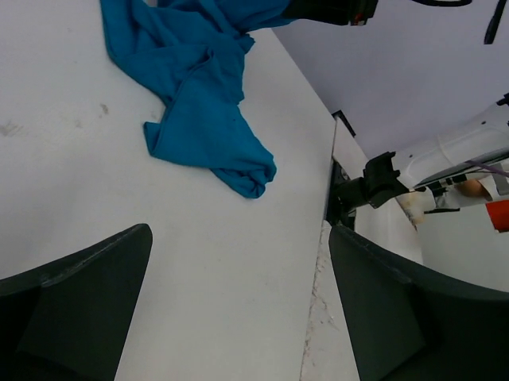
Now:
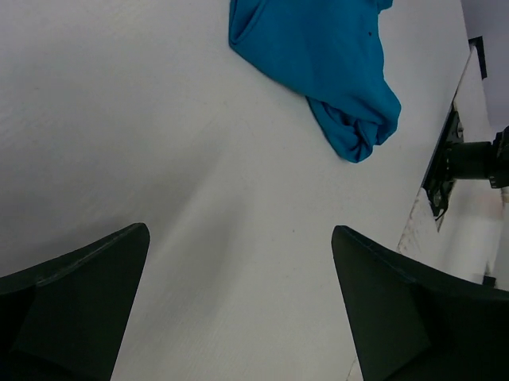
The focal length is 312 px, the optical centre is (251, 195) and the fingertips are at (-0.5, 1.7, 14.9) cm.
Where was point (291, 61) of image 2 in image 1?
[191, 150]
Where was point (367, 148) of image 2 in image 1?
[262, 186]
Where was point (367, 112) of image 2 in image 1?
[251, 165]
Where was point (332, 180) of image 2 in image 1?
[243, 214]
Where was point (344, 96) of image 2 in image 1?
[232, 160]
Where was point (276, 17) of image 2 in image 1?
[174, 131]
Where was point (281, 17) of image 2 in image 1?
[177, 129]
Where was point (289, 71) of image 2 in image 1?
[192, 156]
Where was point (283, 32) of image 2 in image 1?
[180, 137]
